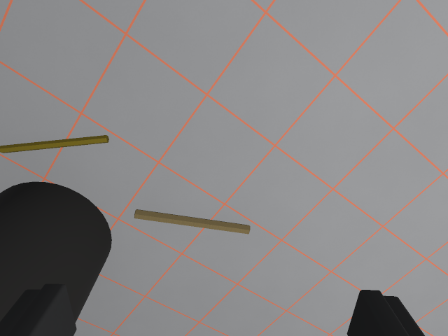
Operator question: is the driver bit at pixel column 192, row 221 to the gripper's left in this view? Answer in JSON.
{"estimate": true}

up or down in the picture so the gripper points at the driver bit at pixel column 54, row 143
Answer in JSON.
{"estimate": "up"}

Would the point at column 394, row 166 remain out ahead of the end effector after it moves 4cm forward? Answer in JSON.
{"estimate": true}

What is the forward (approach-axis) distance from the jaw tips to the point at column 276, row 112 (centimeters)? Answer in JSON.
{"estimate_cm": 8.0}

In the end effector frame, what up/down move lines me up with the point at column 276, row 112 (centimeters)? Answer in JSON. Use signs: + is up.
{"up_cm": 4.9}

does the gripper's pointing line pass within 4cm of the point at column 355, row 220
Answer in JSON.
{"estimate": false}

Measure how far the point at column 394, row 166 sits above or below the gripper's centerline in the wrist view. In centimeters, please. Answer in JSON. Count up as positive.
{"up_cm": 1.7}

